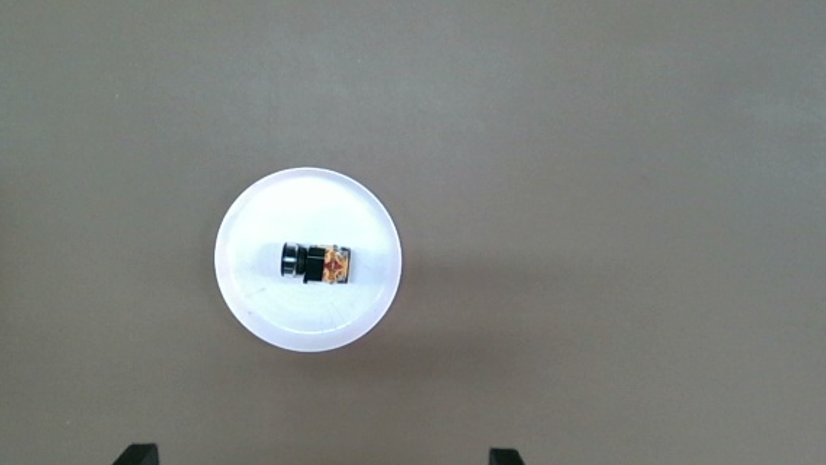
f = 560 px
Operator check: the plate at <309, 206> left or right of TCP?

It's left for the plate at <309, 206>.

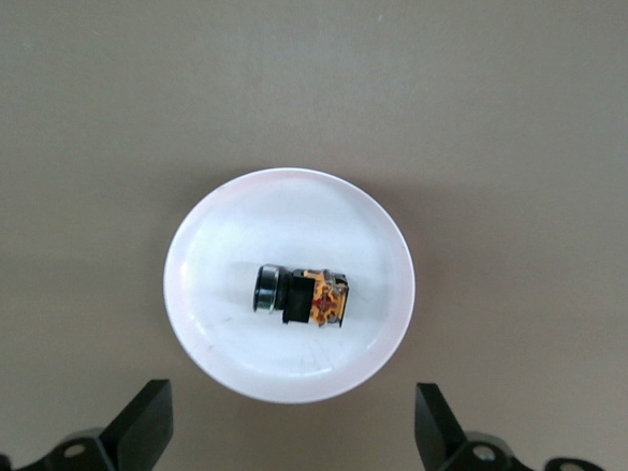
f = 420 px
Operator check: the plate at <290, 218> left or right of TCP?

It's left for the plate at <290, 218>.

